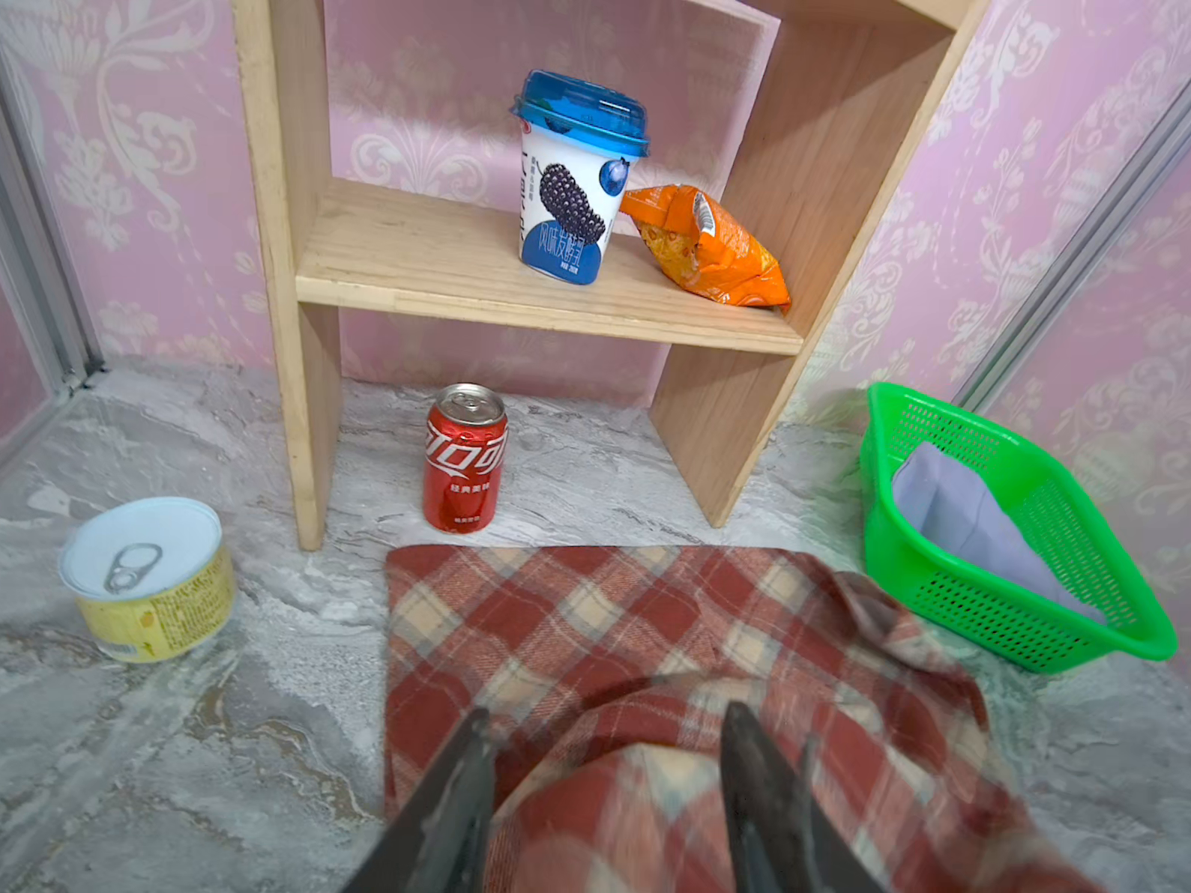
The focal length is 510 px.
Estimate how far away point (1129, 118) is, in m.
0.635
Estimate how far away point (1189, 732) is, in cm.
49.9
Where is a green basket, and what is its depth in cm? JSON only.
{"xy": [1047, 638], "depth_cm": 46.4}
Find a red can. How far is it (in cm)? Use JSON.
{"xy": [462, 425], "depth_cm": 38.9}
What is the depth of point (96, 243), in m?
0.480
